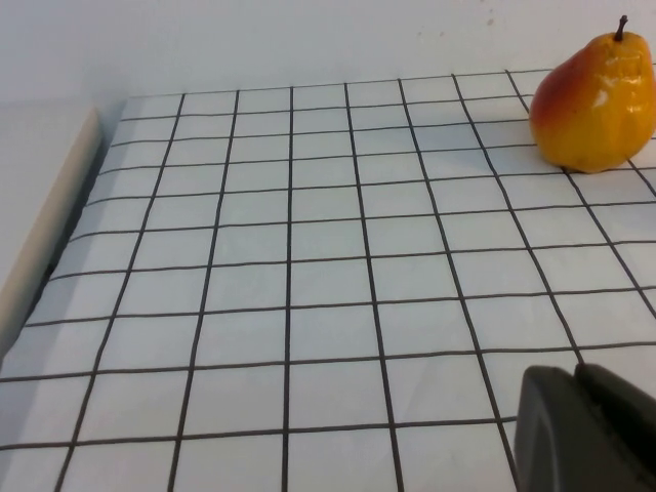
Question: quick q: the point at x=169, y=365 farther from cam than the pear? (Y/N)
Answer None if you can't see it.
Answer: N

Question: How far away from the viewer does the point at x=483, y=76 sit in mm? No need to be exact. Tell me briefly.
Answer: 582mm from the camera.

